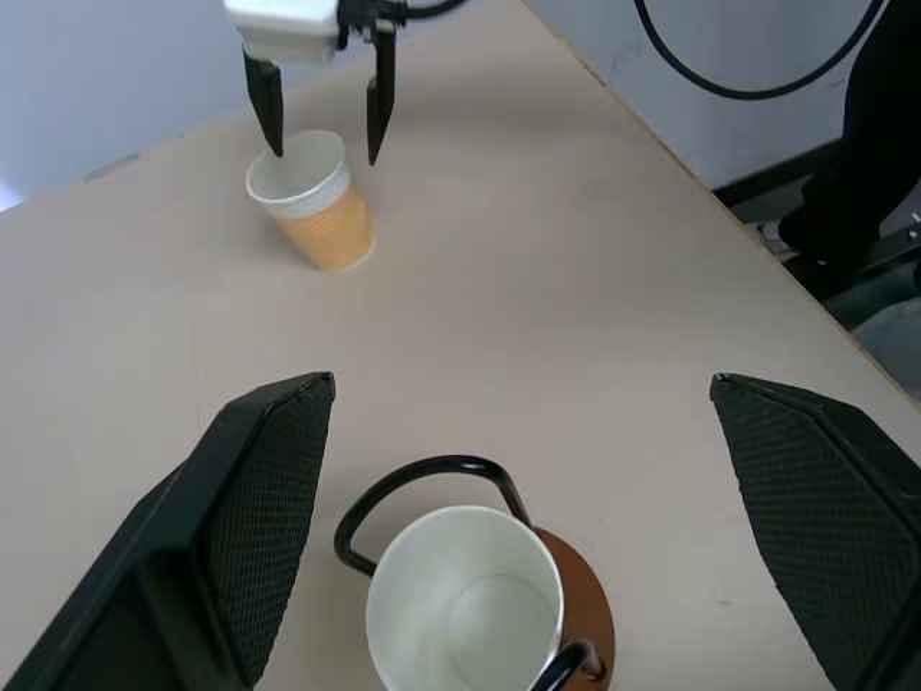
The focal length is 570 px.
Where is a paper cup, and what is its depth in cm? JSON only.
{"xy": [331, 219], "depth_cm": 39.4}
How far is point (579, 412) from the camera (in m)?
0.328
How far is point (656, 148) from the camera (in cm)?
42.9
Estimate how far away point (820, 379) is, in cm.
30.9
